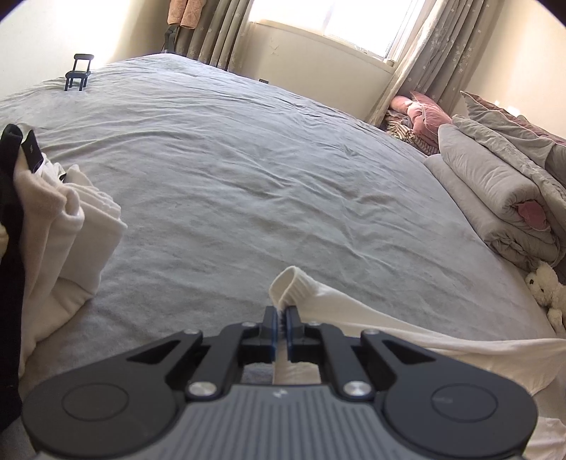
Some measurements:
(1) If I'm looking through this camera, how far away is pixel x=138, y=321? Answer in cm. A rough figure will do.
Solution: approx. 17 centimetres
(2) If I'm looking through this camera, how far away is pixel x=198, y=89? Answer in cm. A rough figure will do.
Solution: approx. 70 centimetres
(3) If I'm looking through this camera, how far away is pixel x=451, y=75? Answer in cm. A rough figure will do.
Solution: approx. 160 centimetres
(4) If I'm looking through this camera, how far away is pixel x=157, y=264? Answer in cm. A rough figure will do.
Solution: approx. 21 centimetres
